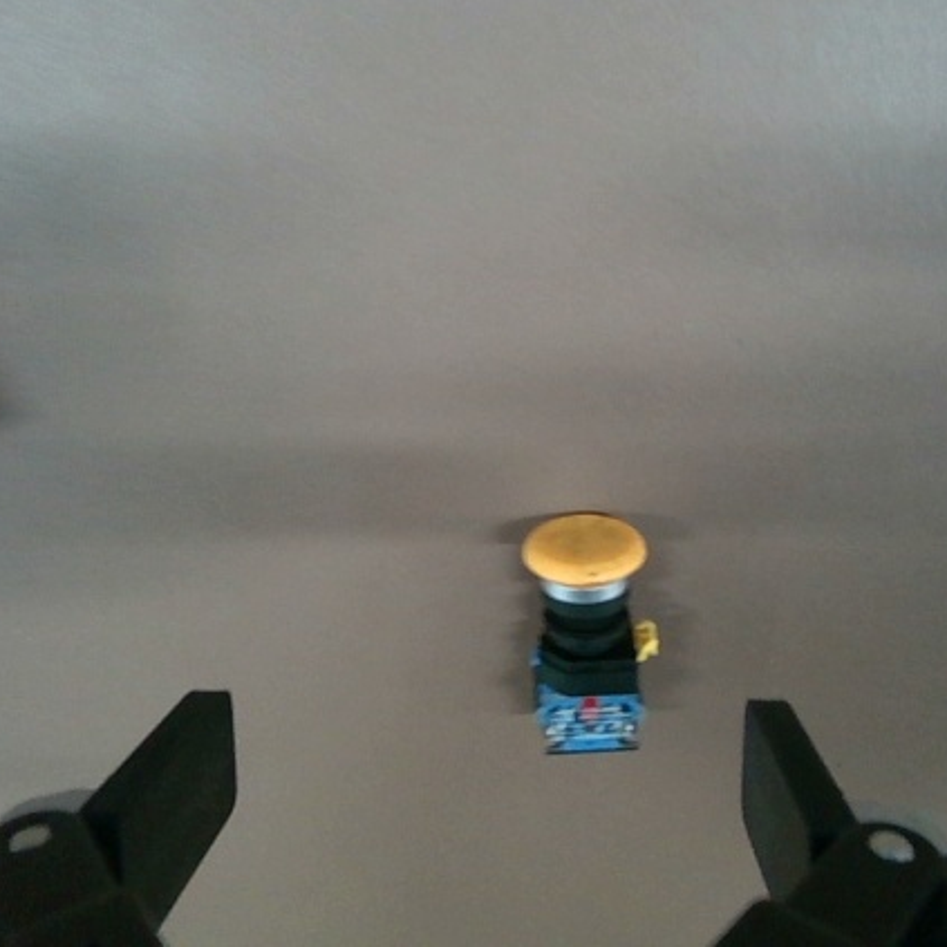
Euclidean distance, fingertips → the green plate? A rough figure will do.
green plate not found
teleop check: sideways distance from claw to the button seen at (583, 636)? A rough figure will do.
right: 2 cm
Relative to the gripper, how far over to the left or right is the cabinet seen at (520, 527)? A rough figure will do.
no cabinet in view
